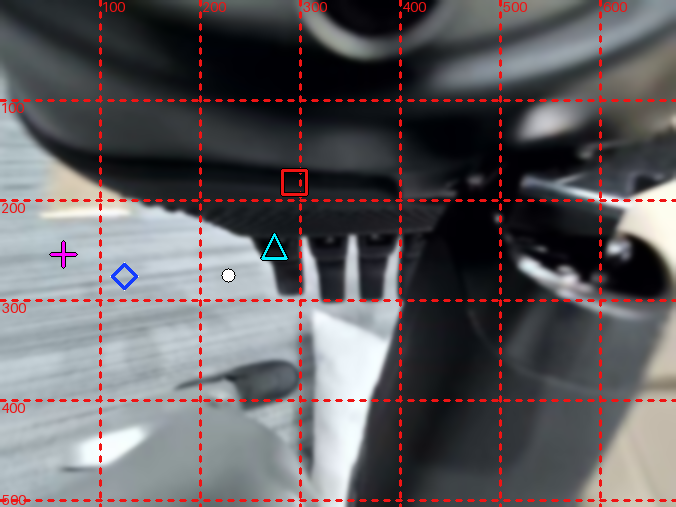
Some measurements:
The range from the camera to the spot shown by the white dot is 23.4 inches.
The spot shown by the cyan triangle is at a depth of 5.1 inches.
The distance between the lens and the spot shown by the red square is 2.5 inches.
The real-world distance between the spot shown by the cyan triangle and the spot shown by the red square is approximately 2.7 inches.
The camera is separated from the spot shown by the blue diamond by 21.6 inches.
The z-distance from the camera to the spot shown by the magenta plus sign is 21.0 inches.
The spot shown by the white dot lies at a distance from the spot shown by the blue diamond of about 6.6 inches.
